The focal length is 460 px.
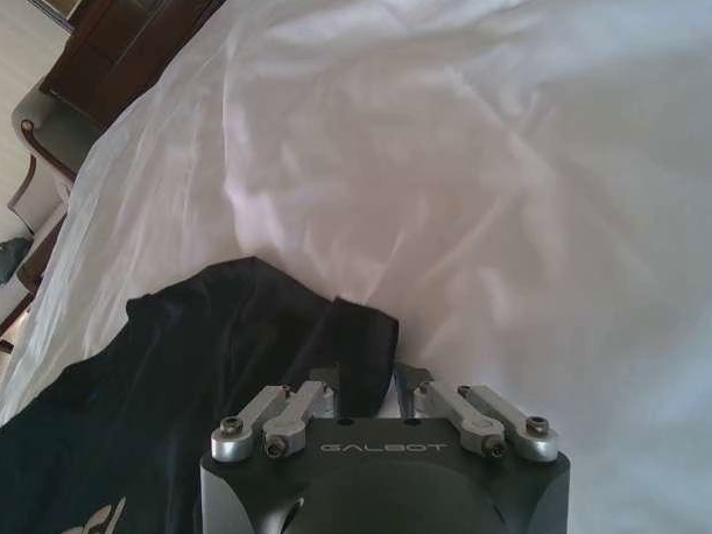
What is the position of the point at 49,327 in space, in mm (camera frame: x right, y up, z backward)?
(-496, -97, -720)

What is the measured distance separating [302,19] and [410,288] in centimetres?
46.7

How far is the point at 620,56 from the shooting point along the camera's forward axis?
0.233 m

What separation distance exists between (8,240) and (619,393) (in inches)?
161.35

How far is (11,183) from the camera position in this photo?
3.253m

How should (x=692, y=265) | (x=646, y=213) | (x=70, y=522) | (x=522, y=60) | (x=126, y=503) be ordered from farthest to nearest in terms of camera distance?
(x=70, y=522) → (x=126, y=503) → (x=522, y=60) → (x=646, y=213) → (x=692, y=265)

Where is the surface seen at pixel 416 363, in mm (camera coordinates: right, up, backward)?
(29, -47, -221)

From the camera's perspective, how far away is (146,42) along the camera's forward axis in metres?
2.502

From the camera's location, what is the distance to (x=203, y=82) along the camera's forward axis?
2.749 ft

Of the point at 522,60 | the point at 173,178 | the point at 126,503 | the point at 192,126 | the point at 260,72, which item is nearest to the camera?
the point at 522,60

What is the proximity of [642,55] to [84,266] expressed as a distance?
774mm

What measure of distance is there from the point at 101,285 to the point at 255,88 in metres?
0.352

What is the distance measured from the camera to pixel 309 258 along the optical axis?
33.0 centimetres

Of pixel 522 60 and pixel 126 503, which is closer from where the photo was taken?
pixel 522 60

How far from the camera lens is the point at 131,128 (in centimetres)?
112.4

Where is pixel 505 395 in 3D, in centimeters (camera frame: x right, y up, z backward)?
(6.0, -5.2, -18.3)

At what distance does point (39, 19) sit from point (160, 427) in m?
3.346

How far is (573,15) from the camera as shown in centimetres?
27.1

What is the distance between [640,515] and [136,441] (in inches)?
13.99

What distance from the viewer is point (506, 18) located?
314 millimetres

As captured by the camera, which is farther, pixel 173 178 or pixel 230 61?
pixel 230 61

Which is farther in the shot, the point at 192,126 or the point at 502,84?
the point at 192,126

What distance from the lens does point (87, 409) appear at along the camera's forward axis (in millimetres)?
445
